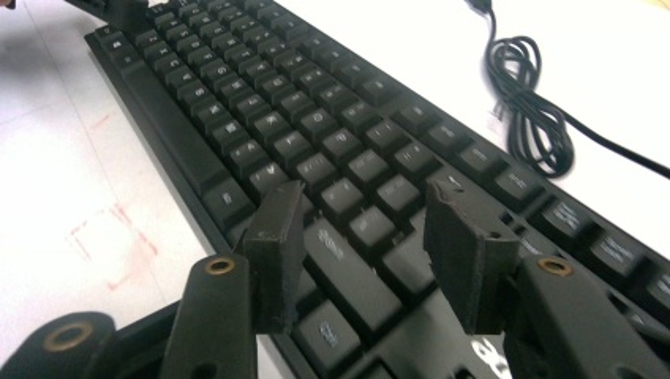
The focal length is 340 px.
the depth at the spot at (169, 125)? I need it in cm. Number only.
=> 18.0
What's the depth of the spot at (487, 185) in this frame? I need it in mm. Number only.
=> 146
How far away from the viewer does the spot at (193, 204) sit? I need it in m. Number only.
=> 0.154
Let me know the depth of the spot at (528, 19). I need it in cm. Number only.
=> 26.2
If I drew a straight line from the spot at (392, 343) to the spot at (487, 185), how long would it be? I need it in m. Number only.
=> 0.077
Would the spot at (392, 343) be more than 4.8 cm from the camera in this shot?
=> Yes
